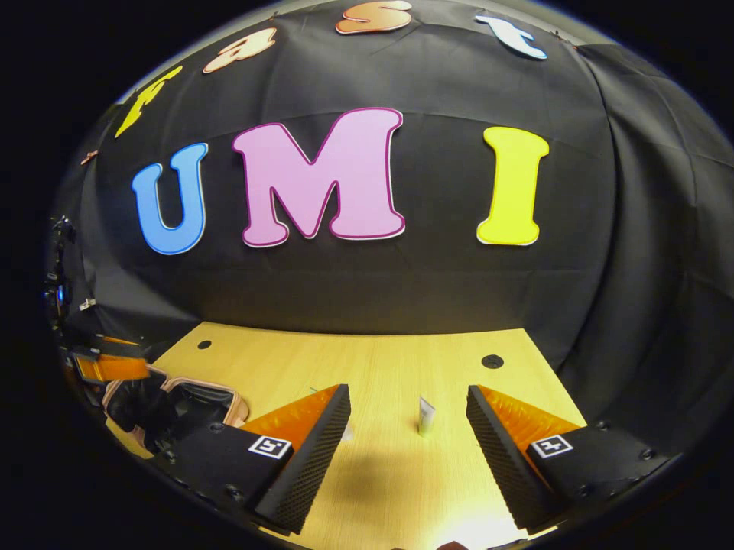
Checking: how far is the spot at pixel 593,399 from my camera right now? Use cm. From the viewpoint of this photo, the spot at pixel 593,399 is 39.7 centimetres away.
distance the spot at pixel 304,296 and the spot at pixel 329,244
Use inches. A straight line from the spot at pixel 304,296 to the spot at pixel 329,244 would be 6.7 inches long.
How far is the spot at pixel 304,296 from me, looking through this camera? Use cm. Seen from the camera, the spot at pixel 304,296 lies at a depth of 58.7 centimetres.
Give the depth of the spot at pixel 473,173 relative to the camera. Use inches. From where the picture was taken, the spot at pixel 473,173 is about 16.2 inches away.
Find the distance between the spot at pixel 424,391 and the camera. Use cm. From where the picture was taken, the spot at pixel 424,391 is about 44.3 centimetres away.
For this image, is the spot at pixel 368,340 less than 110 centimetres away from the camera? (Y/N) Y
